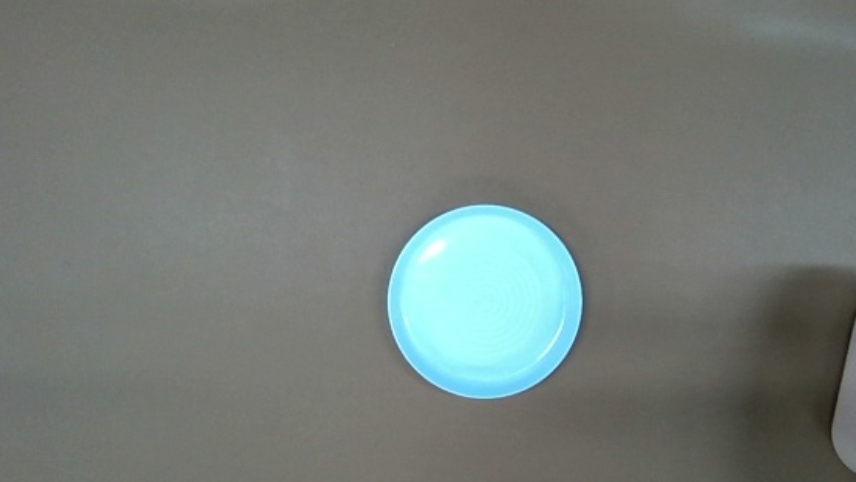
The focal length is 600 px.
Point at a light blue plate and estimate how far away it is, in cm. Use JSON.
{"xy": [482, 283], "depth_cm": 58.5}
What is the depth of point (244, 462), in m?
0.602
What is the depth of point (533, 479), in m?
0.605
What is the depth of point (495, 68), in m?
0.576
